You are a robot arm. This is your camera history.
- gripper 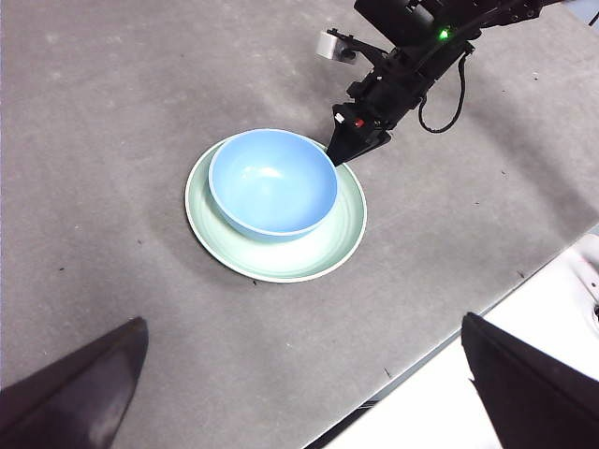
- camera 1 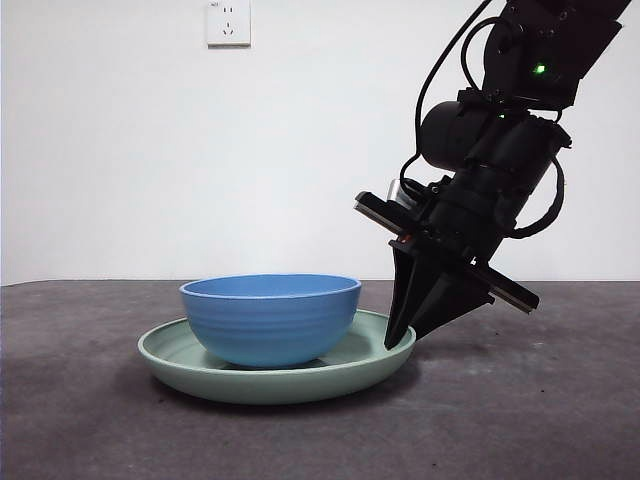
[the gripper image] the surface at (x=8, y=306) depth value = 0.376 m.
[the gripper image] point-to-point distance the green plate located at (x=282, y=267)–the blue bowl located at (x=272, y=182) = 0.110 m.
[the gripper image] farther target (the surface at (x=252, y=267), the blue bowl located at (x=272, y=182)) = The blue bowl located at (x=272, y=182).
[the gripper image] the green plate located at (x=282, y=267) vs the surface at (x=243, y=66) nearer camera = The green plate located at (x=282, y=267).
